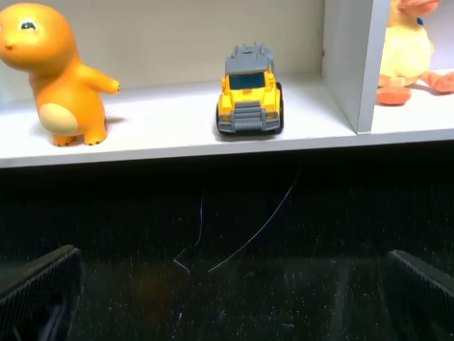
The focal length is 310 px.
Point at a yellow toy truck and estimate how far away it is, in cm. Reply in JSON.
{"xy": [251, 104], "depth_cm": 27.4}
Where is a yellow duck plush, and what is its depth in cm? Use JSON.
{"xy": [409, 47], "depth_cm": 31.9}
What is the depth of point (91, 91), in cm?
31.0
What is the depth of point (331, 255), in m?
0.29
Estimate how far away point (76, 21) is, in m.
0.43
